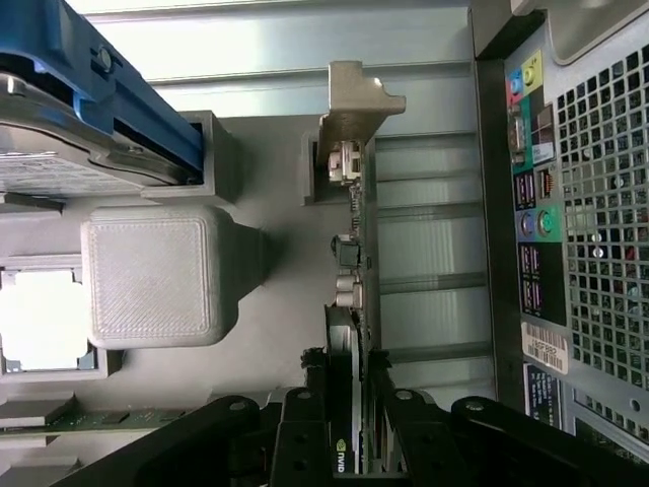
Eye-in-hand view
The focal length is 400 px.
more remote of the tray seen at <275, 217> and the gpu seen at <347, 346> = the tray
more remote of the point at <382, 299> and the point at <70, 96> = the point at <382, 299>
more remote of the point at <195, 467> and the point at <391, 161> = the point at <391, 161>
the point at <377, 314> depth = 0.22 meters
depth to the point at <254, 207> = 0.22 meters
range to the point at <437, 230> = 0.22 meters
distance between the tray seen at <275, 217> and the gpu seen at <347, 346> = 0.10 meters
